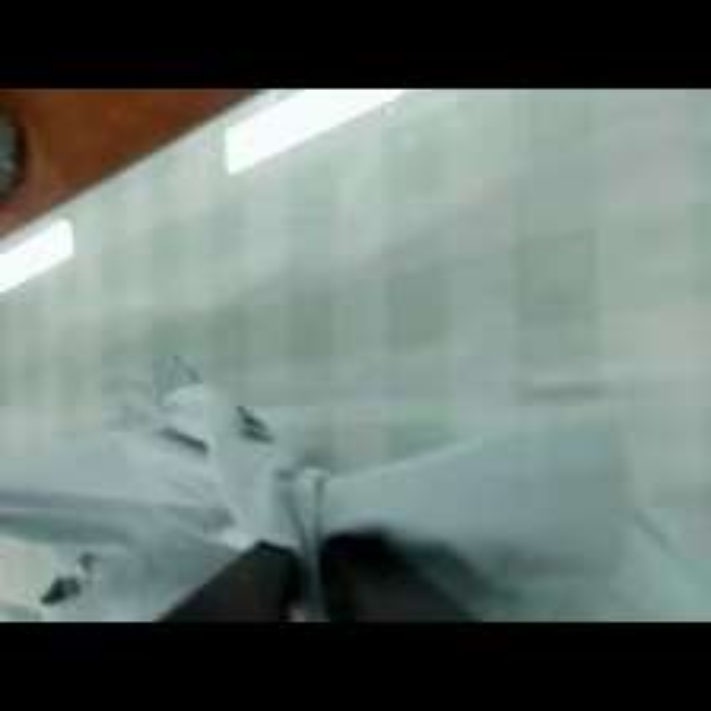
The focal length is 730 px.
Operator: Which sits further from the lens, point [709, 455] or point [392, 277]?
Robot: point [392, 277]
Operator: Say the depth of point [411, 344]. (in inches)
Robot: 15.0 in
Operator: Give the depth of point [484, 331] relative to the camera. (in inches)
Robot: 13.8 in
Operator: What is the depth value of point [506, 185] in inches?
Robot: 13.5 in
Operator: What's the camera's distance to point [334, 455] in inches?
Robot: 16.3 in
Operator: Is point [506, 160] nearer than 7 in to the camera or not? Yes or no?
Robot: no
